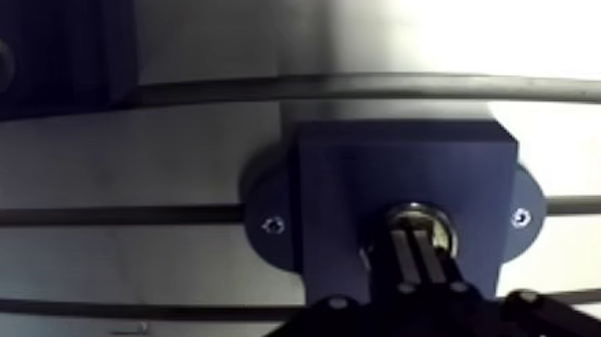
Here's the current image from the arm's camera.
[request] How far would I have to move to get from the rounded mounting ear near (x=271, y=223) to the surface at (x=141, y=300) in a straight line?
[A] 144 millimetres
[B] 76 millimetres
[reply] B
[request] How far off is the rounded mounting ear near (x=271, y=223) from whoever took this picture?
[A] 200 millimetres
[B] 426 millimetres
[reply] A
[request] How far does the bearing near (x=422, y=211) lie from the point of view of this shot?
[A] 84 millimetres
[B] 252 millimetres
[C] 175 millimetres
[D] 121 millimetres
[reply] C
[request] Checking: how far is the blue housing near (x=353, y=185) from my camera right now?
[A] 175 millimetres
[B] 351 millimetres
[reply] A
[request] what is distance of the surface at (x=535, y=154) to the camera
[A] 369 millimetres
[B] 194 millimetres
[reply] B
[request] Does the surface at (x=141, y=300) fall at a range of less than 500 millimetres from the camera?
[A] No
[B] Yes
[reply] B
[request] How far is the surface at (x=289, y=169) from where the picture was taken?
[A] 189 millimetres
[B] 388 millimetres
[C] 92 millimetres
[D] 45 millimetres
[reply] A
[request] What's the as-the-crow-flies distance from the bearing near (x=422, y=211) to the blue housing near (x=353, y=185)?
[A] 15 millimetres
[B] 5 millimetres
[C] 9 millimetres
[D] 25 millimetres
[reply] D
